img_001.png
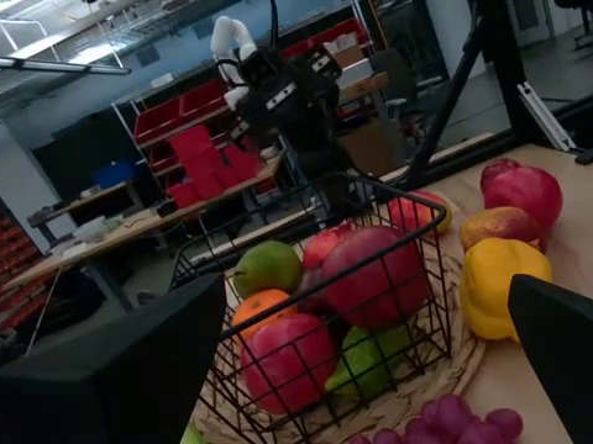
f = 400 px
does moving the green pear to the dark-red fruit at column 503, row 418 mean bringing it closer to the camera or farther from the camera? closer
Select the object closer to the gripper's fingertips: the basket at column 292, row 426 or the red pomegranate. the red pomegranate
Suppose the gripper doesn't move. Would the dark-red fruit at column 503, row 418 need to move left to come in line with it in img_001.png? yep
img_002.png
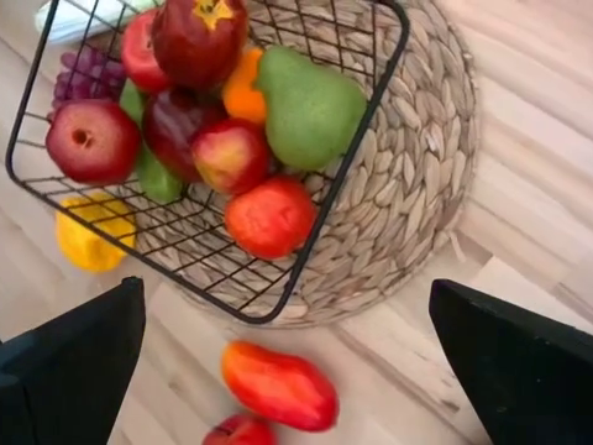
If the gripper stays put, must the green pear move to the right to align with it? nope
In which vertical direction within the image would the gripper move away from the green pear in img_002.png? down
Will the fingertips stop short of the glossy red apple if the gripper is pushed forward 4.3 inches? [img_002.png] yep
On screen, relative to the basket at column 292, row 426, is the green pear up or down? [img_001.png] up
